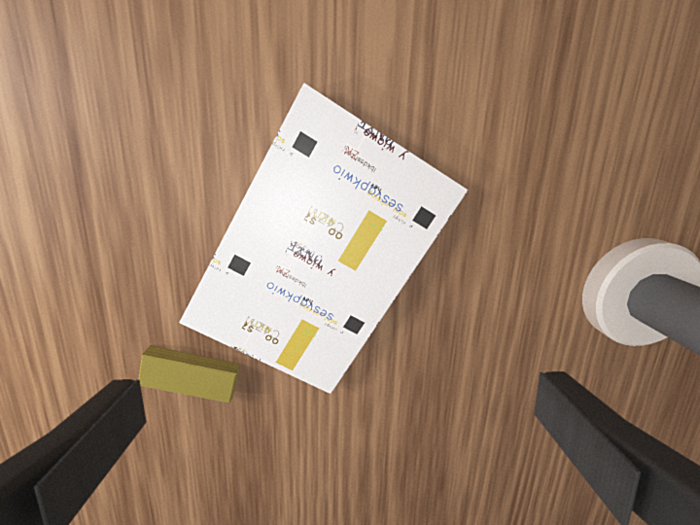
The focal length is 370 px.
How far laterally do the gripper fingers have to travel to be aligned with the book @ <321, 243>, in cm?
The TCP must translate sideways to align with the book @ <321, 243>, by 1.4 cm left.

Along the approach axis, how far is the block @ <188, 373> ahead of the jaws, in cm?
Projected onto the approach axis, the distance from the fingertips to the block @ <188, 373> comes to 18.1 cm.

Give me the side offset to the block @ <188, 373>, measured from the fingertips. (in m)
The lateral offset of the block @ <188, 373> from the gripper fingertips is 0.124 m left.

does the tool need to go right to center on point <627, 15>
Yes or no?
Yes.

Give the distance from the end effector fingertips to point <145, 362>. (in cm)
Point <145, 362> is located 25.3 cm from the end effector's fingertips.

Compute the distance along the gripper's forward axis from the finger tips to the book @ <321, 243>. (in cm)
Depth-wise, along the approach, the book @ <321, 243> lies in front of the fingers by 17.8 cm.

